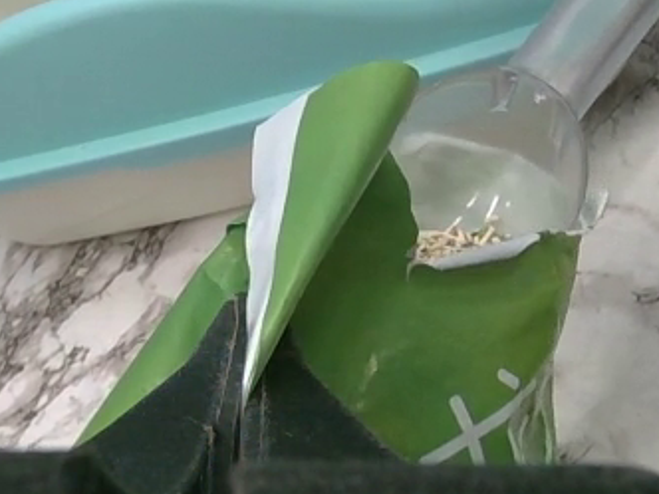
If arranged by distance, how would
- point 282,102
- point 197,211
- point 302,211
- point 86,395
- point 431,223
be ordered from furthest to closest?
point 197,211
point 86,395
point 282,102
point 431,223
point 302,211

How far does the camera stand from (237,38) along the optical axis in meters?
0.353

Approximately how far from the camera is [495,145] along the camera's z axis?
0.219 m

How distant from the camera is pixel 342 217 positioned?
12.1cm

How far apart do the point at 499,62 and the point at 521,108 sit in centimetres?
14.9

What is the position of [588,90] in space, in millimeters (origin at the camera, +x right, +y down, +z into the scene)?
(73, -44, 221)

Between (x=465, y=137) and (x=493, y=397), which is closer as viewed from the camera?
(x=493, y=397)

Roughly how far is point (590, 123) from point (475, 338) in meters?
0.297

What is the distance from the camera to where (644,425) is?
0.341 metres

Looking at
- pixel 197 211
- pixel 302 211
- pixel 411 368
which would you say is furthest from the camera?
pixel 197 211

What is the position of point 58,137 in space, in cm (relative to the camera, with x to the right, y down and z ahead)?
(-13.8, -5.6, 38.8)

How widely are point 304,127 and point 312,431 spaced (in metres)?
0.064

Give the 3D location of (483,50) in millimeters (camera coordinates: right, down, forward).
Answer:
(70, -90, 356)

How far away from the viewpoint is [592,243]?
1.298 feet

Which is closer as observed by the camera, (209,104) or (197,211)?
(209,104)

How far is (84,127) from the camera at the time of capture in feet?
1.257

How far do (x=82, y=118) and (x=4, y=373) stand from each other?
0.166m

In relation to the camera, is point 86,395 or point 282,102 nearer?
point 282,102

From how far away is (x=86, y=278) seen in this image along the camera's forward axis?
0.468m

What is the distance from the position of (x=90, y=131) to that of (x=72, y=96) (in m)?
0.022

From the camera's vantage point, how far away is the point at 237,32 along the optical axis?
1.152 feet

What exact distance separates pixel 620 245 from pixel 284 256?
31.1 centimetres

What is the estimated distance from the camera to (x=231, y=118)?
0.375m
